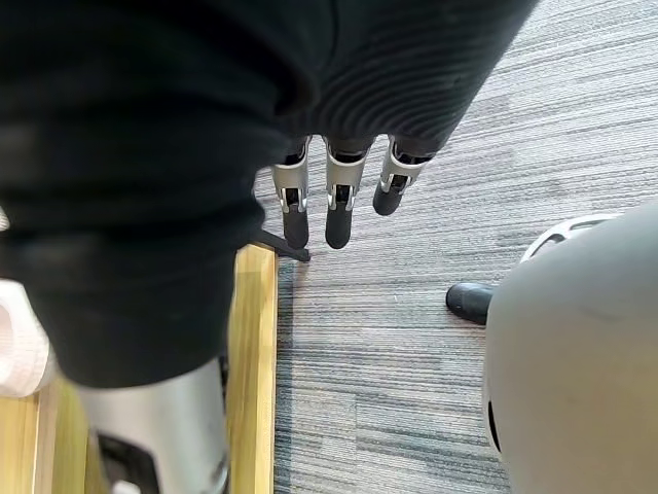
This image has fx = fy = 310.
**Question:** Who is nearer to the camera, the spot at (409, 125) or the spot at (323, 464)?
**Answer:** the spot at (409, 125)

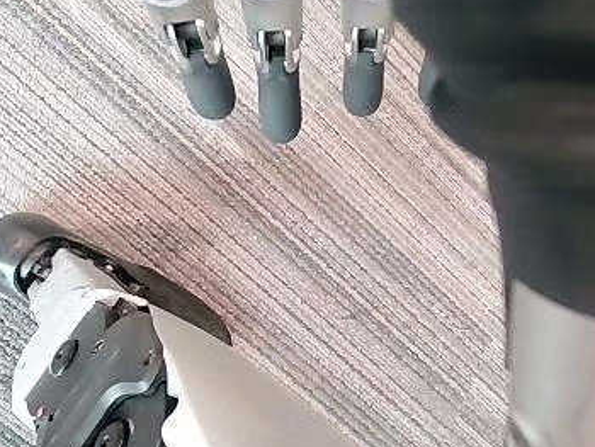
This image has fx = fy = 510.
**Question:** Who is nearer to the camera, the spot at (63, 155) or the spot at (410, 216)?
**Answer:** the spot at (63, 155)

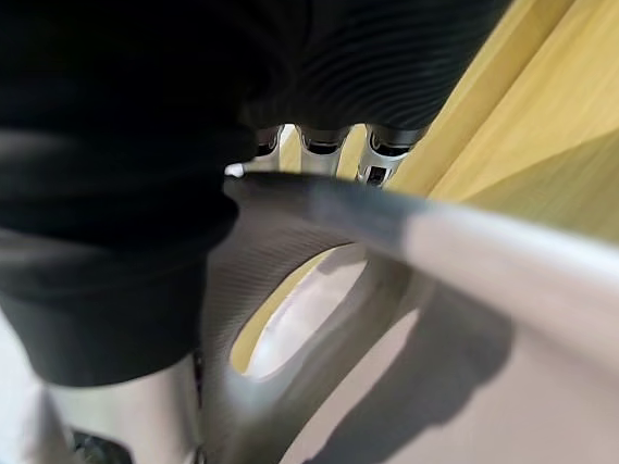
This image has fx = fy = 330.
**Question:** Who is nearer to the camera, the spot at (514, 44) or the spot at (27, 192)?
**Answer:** the spot at (27, 192)

